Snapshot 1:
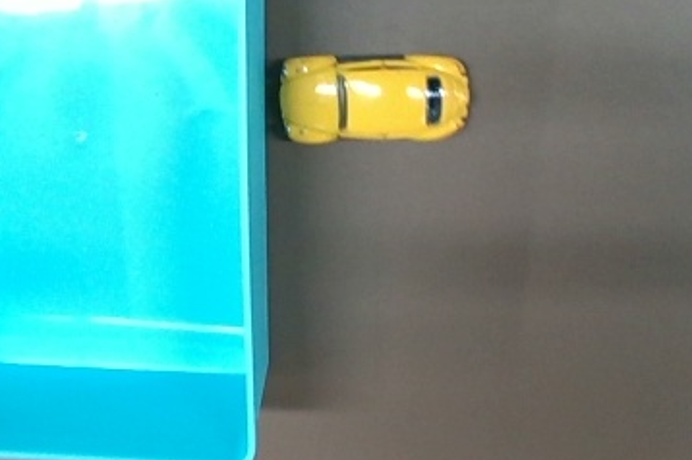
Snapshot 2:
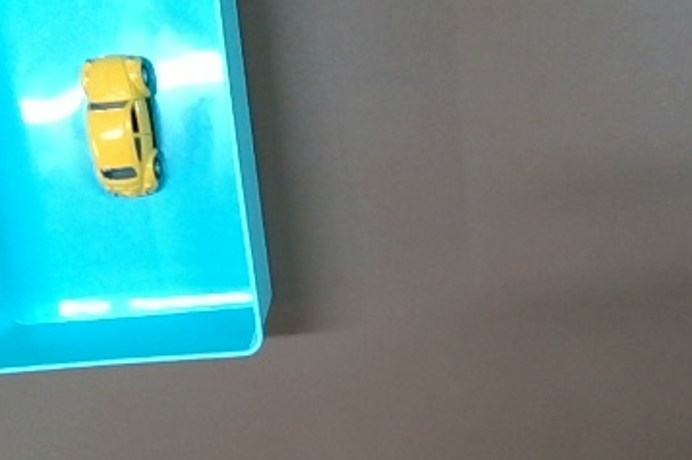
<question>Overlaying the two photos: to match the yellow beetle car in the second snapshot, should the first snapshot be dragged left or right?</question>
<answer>left</answer>
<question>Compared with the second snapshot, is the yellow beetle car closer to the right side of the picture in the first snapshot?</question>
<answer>yes</answer>
